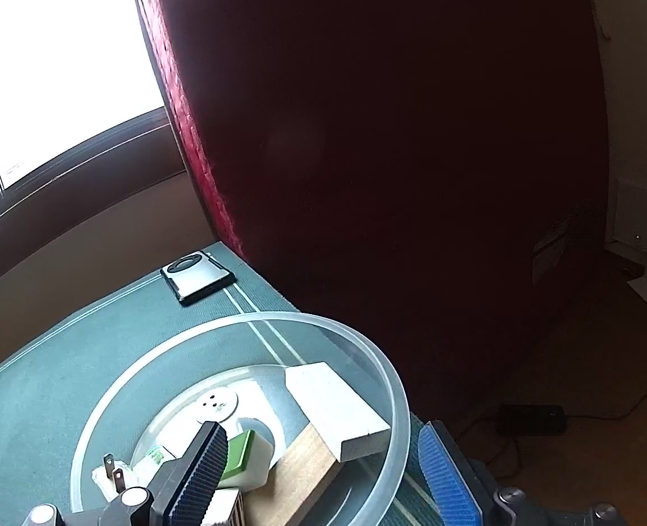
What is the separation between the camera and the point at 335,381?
0.691ft

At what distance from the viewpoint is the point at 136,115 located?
705 millimetres

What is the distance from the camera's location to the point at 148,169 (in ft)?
2.07

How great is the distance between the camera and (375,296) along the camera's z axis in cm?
62.3

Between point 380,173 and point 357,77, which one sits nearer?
point 357,77

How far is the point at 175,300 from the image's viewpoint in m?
0.42

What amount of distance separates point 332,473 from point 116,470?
12.0cm

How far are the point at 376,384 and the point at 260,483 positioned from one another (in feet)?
0.30

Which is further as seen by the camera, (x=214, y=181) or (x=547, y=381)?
(x=547, y=381)

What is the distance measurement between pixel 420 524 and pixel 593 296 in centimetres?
159.5

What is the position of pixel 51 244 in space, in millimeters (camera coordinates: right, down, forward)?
(-550, -70, 555)

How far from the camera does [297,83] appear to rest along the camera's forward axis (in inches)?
18.38

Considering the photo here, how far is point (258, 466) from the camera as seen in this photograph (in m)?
0.16

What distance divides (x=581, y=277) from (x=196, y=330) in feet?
5.06

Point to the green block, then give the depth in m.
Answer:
(241, 451), 0.158 m

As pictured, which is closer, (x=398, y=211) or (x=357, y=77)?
(x=357, y=77)

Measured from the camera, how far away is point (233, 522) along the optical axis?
0.12 meters

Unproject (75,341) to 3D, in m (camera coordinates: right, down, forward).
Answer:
(-0.344, 0.090, 0.386)

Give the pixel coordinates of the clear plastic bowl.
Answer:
(379, 383)
